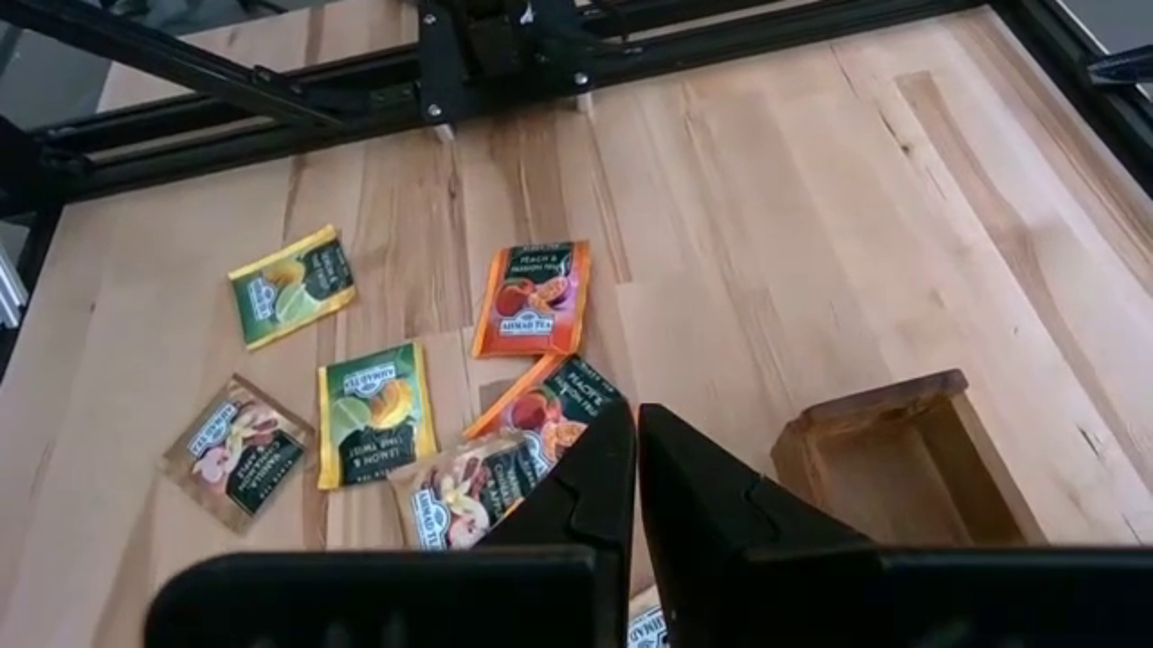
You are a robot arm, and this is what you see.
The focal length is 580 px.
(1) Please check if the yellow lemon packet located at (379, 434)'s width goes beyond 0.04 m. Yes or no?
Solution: yes
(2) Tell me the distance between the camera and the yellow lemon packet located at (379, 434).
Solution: approx. 0.324 m
